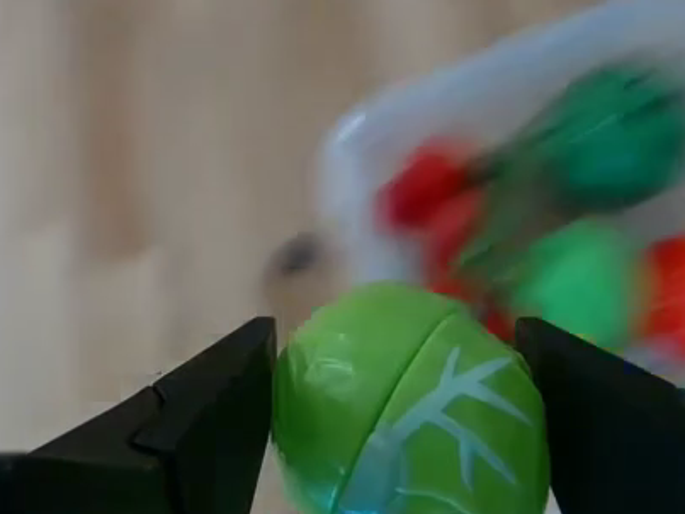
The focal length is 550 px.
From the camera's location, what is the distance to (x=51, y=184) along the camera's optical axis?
268mm

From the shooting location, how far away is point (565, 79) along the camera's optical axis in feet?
0.849

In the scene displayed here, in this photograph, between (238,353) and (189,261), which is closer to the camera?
(238,353)

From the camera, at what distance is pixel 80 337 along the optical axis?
0.259 metres

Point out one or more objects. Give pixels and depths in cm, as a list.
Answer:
- green ball [407,416]: 8.2 cm

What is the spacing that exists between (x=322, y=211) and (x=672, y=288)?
0.499ft

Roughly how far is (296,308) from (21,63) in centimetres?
18.5

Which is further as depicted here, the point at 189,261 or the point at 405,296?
the point at 189,261

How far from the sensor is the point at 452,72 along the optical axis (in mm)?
263

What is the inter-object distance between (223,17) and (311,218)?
112 mm

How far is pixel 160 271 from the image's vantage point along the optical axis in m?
0.260

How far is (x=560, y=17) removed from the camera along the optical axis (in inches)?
10.34

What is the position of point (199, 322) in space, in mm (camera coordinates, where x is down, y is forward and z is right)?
(30, 256, -66)

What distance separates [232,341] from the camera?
3.65 inches

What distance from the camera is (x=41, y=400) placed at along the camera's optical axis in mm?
257

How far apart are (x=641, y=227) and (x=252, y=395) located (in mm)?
224

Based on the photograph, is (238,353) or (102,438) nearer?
(102,438)

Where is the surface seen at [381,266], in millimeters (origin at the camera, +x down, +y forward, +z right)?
(4, 254, 18)
